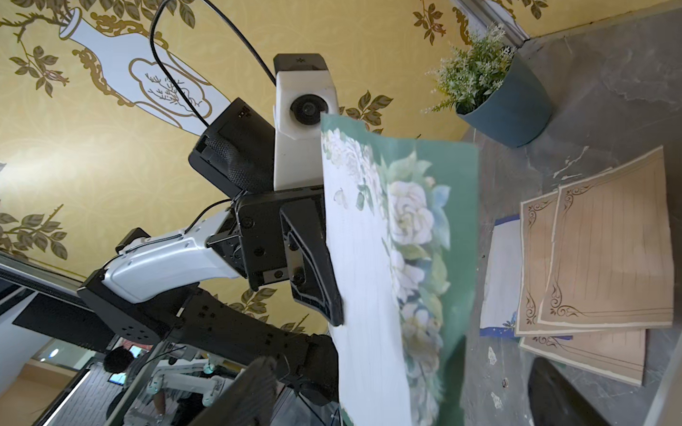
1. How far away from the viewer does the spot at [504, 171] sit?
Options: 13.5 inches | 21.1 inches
21.1 inches
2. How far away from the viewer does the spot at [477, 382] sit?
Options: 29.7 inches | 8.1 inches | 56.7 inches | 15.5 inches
15.5 inches
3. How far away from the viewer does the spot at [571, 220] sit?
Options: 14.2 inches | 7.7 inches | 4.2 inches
14.2 inches
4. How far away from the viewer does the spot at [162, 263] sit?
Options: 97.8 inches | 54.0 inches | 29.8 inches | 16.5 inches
16.5 inches
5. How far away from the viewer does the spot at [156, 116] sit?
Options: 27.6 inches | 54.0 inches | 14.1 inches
27.6 inches
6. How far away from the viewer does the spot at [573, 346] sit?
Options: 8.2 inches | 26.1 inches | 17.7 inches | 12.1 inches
12.1 inches
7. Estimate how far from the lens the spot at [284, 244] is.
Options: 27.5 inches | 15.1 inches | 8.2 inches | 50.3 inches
8.2 inches
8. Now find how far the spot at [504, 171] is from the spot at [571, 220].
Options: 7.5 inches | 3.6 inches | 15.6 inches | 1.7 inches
7.5 inches
